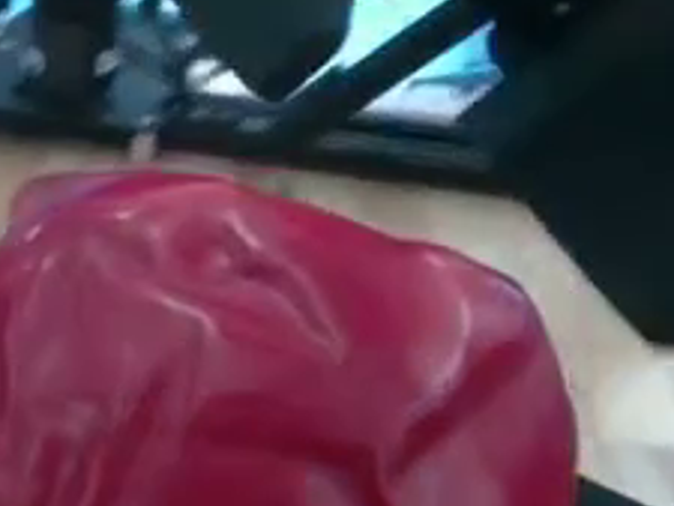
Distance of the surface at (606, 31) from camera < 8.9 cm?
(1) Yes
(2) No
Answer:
2
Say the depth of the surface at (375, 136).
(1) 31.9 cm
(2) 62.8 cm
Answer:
2
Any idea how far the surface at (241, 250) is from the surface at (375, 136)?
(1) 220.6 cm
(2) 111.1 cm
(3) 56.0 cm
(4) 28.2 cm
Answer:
3
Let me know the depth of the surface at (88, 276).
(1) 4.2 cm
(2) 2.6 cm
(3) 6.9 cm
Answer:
3
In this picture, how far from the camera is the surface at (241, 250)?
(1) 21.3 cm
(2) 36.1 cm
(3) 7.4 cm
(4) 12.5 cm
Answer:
3
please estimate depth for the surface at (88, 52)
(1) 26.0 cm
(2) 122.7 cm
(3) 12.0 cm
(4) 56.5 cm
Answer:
4
